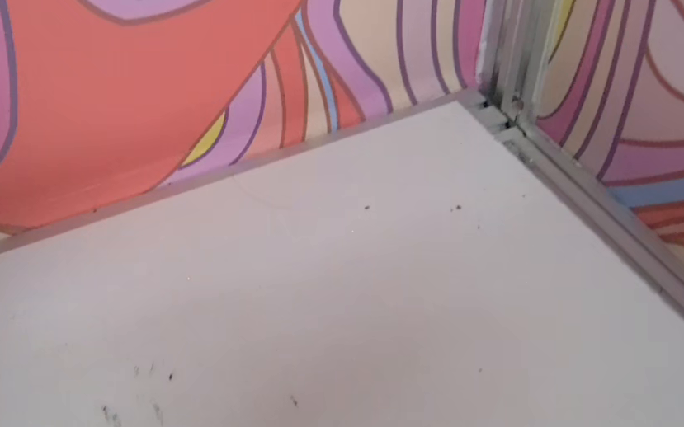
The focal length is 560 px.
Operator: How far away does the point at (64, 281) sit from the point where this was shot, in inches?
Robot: Approximately 13.8 inches
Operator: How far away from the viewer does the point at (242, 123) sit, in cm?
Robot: Approximately 43.9 centimeters
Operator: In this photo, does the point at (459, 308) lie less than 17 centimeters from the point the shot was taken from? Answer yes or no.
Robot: No
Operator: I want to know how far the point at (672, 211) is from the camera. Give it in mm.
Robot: Approximately 417 millimeters
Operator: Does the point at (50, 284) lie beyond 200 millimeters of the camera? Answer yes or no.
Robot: Yes
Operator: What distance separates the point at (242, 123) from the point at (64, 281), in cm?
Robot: Approximately 17.8 centimeters
